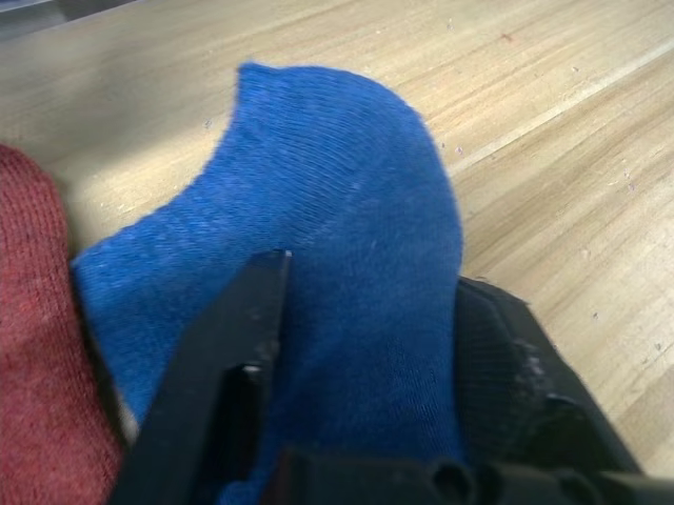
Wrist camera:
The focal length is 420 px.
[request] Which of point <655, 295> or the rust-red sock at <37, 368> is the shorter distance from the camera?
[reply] The rust-red sock at <37, 368>.
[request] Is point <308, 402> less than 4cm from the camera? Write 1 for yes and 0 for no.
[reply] 0
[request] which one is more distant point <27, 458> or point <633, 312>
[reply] Point <633, 312>.
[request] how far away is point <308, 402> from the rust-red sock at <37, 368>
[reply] 5.7cm.
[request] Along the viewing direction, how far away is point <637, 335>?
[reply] 11.5cm.
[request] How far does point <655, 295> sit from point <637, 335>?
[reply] 1.5cm.
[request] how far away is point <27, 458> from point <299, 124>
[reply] 9.2cm.
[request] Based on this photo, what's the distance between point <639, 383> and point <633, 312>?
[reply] 2.0cm.
